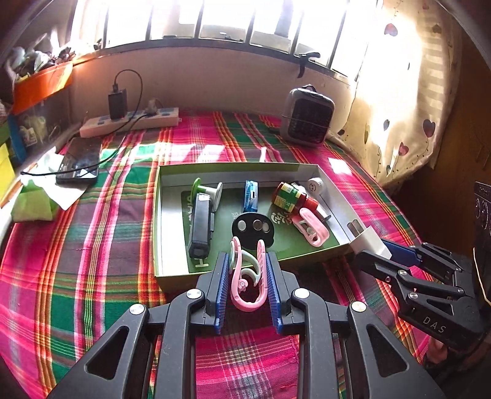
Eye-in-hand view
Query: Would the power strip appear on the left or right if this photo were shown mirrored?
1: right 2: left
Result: 1
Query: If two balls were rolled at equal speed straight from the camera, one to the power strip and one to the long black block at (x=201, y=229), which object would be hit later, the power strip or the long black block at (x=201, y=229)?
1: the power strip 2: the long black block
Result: 1
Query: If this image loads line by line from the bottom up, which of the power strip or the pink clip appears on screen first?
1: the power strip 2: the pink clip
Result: 2
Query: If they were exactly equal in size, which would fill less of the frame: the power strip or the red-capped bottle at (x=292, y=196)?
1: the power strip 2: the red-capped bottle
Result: 1
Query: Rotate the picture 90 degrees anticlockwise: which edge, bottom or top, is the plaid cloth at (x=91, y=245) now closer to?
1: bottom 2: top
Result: 1
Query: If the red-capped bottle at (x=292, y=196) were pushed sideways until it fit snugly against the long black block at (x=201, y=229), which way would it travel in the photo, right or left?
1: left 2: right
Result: 1
